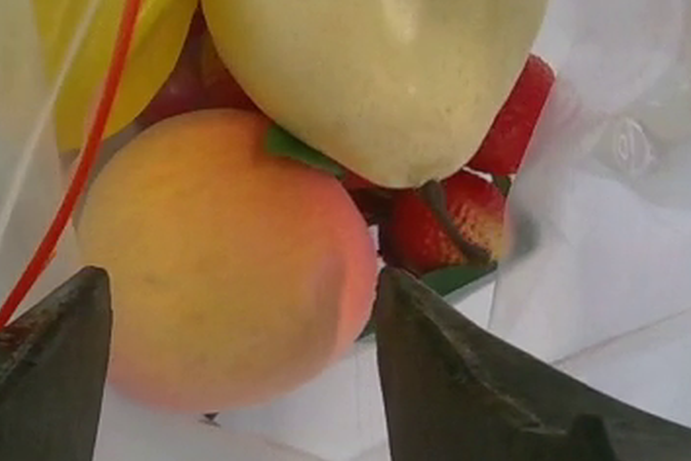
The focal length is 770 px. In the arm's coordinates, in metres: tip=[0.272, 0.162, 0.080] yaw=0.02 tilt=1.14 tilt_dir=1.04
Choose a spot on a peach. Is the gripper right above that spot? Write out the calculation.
Peach: at (233, 249)
Where the gripper would land: (163, 273)
Gap right in the picture ≈ 0.012 m
Gap up in the picture ≈ 0.005 m
Picture right, in the arm's axes = (cos(yaw), sin(yaw)) = (cos(0.02), sin(0.02)) = (1.000, 0.020)
Picture up, in the arm's axes = (-sin(yaw), cos(yaw)) = (-0.020, 1.000)
Move = gap right · picture right + gap up · picture up = 0.012 · (1.000, 0.020) + 0.005 · (-0.020, 1.000) = (0.012, 0.005) m
New position = tip + move = (0.272, 0.162) + (0.012, 0.005) = (0.284, 0.167) m
Distance to move = √(0.012² + 0.005²) = 0.013 m
Lined up (within 0.02 m)? 0.013 < 0.02, so yes
